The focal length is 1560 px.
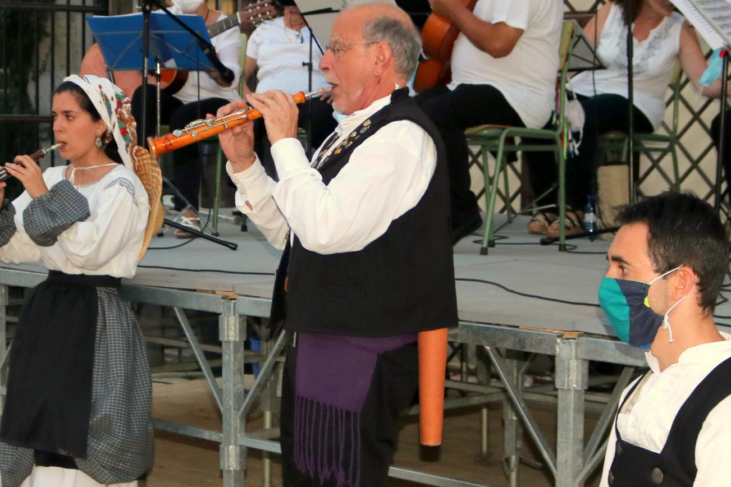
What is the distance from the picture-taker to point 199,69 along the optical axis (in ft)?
25.2

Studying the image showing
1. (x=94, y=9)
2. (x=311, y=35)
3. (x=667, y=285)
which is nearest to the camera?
(x=667, y=285)

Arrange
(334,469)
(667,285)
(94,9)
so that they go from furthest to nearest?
1. (94,9)
2. (334,469)
3. (667,285)

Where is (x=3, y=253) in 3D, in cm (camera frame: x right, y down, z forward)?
(-122, 3, 522)

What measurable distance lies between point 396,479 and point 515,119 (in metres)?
1.94

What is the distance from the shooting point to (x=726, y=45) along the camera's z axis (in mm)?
5292

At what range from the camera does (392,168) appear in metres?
3.91

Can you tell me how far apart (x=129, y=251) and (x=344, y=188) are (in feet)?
4.89

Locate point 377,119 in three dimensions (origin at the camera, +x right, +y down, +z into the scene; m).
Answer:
(0.03, -0.32, 4.05)

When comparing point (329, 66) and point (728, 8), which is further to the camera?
point (728, 8)

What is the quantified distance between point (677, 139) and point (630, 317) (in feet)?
15.9

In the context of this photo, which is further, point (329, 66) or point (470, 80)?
point (470, 80)

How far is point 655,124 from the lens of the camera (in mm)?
8133

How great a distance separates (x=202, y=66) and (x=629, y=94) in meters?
2.20

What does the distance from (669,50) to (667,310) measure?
490 centimetres

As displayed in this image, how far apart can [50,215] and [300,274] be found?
1.20m

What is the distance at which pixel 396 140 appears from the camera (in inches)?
155

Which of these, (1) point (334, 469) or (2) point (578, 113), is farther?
(2) point (578, 113)

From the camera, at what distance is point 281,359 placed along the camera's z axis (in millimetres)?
7115

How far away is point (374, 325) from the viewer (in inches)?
158

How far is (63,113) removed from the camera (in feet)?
16.6

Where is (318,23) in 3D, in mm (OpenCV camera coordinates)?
(-183, -859, 6084)

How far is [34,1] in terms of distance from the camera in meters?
12.6
